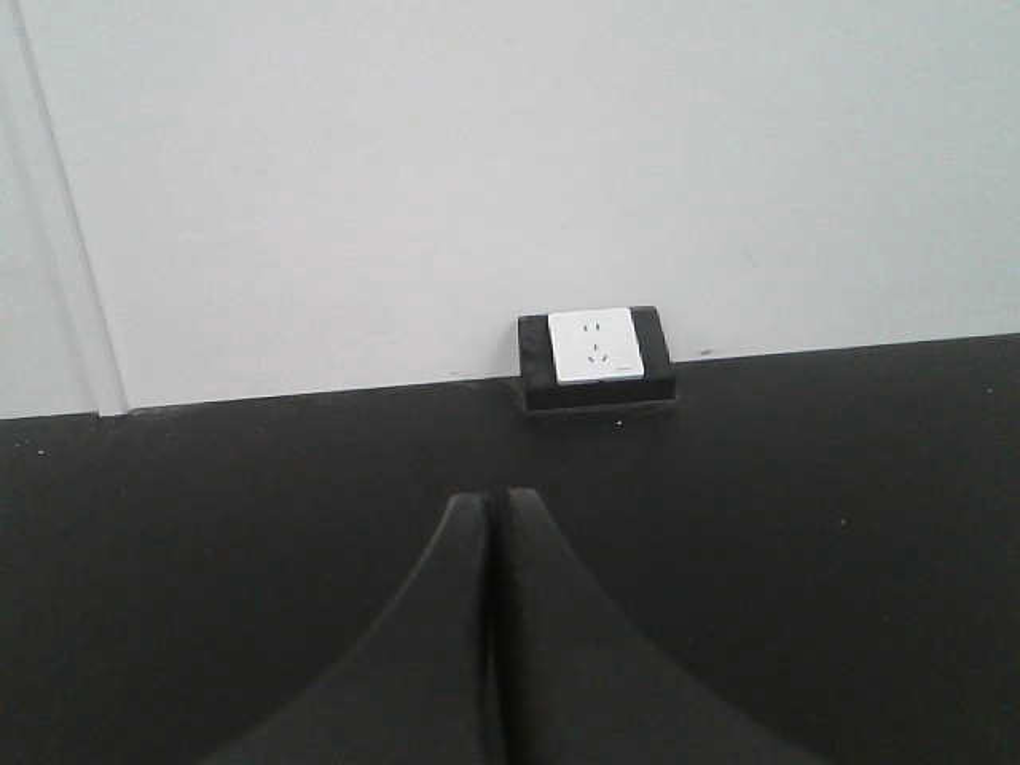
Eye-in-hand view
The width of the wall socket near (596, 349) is 8 centimetres.
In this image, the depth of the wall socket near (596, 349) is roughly 78 centimetres.
